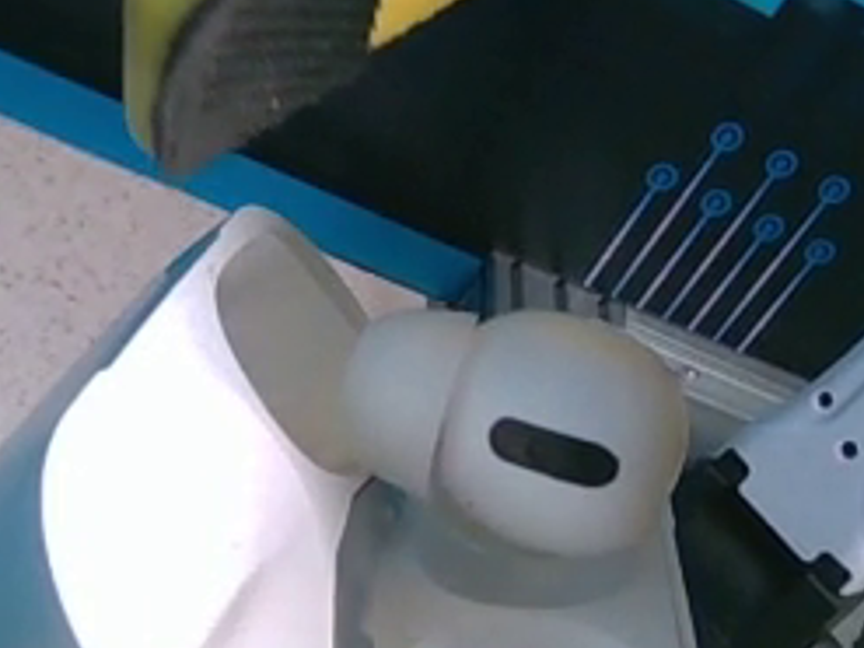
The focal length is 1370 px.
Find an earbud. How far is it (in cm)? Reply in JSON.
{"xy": [536, 425], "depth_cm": 8.4}
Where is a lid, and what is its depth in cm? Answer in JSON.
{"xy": [201, 485], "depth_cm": 7.6}
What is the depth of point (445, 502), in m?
0.084
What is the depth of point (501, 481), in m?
0.083
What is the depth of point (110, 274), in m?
0.621
